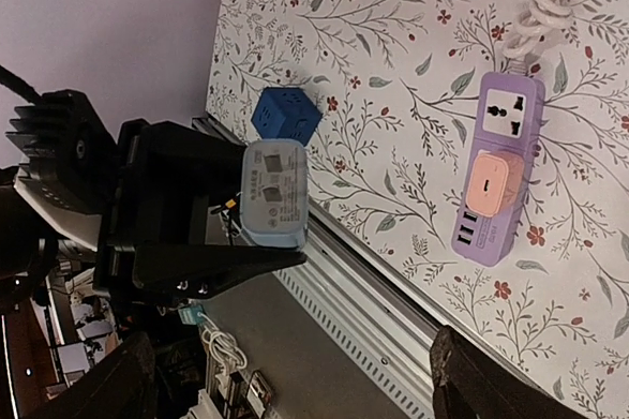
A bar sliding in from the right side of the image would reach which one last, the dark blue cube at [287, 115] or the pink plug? the dark blue cube
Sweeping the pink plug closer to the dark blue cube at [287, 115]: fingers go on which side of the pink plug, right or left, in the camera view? right
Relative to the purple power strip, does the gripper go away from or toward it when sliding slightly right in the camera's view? toward
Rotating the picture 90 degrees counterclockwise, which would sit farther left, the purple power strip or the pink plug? the purple power strip
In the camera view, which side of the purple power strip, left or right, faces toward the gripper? left
